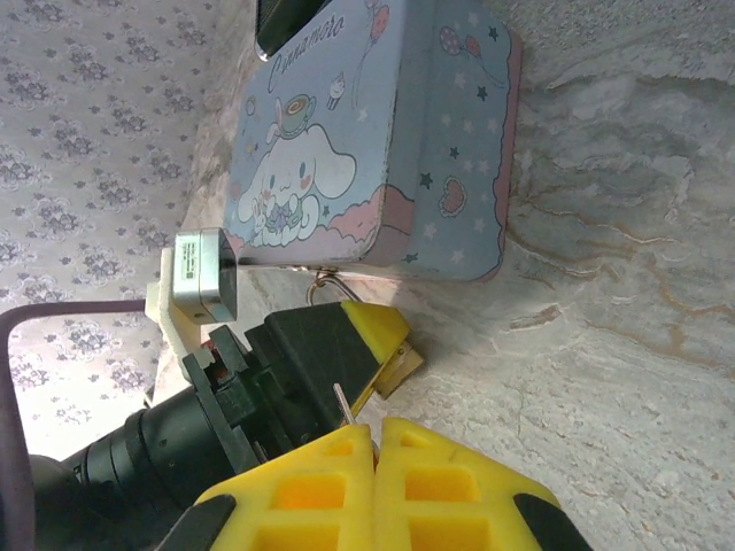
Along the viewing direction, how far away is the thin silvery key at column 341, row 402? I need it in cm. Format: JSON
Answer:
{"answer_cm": 17.6}
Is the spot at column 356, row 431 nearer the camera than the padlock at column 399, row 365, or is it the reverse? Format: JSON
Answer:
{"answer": "spot at column 356, row 431"}
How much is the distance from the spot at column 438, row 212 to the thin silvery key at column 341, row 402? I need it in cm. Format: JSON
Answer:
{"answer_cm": 8.4}
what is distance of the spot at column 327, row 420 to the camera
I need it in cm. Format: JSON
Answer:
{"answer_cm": 17.1}
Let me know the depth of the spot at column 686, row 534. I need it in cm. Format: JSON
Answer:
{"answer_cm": 13.5}
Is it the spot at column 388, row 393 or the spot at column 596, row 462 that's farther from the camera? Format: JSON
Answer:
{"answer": "spot at column 388, row 393"}
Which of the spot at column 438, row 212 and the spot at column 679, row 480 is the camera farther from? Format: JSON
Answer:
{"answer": "spot at column 438, row 212"}
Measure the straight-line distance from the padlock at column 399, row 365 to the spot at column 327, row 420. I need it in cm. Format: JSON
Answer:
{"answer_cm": 5.7}
